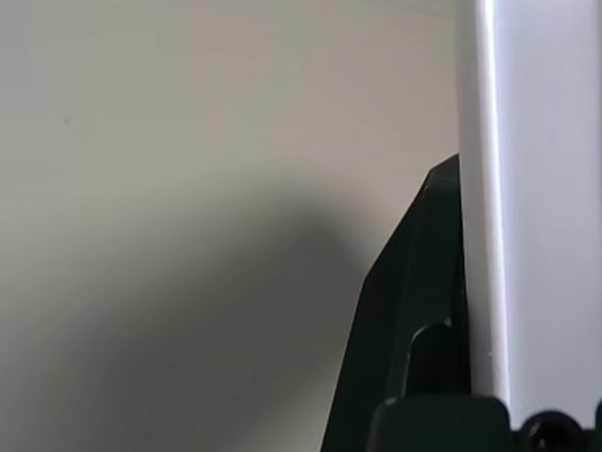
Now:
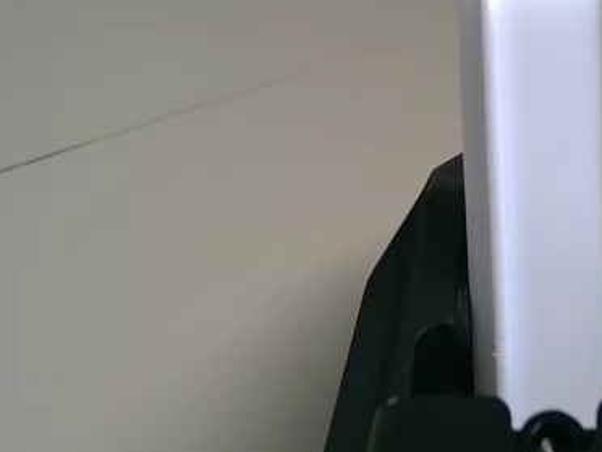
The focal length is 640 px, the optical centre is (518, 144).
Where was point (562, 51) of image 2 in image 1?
moved
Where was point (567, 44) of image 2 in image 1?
moved
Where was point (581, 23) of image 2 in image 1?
moved
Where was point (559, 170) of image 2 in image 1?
moved
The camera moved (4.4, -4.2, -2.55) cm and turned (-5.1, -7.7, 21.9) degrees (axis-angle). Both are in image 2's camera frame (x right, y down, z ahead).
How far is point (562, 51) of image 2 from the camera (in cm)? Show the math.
Match in image 1: it moved, so can't triangulate
Depth ≈ 7.6 cm
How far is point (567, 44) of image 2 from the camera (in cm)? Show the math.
Match in image 1: it moved, so can't triangulate
Depth ≈ 7.6 cm
